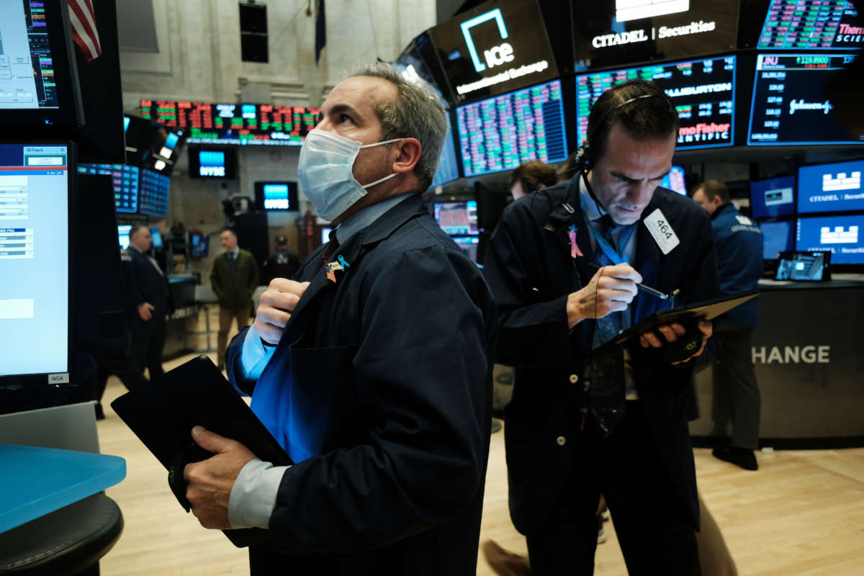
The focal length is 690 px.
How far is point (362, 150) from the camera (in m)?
1.11
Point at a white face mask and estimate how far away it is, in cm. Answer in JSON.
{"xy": [332, 172], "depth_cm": 112.2}
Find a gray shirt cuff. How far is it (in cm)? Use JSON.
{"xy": [254, 494], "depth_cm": 86.6}
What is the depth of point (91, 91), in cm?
120.7
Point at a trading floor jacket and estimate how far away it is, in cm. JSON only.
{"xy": [561, 352], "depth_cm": 134.0}
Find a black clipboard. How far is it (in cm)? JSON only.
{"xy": [190, 410], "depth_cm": 90.5}
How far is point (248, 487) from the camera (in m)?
0.87
